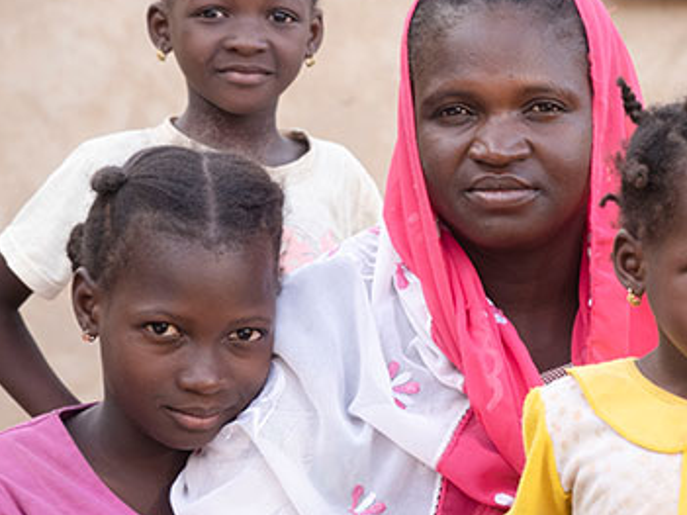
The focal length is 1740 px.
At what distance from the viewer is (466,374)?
8.09 ft

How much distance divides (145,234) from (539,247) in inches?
22.6

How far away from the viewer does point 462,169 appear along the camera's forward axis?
8.06 feet

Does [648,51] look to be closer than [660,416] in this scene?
No

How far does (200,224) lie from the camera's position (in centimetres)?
247

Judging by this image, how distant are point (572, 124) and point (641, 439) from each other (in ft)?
1.71

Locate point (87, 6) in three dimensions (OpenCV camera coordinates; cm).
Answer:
(-81, -79, 556)

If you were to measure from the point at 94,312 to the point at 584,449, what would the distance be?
77 cm

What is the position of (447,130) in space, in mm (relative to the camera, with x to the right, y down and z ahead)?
(149, -183, 2494)

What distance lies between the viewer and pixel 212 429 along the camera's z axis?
250 centimetres

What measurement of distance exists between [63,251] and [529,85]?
4.27 ft

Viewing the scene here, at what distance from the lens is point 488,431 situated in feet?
8.04

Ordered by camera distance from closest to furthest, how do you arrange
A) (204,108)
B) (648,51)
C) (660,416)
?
1. (660,416)
2. (204,108)
3. (648,51)

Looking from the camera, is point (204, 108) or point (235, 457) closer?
point (235, 457)

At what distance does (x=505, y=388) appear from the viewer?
96.4 inches

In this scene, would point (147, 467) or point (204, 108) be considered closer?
point (147, 467)

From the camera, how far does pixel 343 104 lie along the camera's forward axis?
17.9ft

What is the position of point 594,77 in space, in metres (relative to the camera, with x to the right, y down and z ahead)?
(0.36, -0.26, 2.51)

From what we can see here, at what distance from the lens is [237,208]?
2.50m

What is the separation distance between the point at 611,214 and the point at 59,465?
868 millimetres

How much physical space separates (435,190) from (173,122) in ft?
4.01

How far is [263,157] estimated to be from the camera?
356cm

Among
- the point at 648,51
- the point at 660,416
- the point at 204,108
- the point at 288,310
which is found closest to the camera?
the point at 660,416
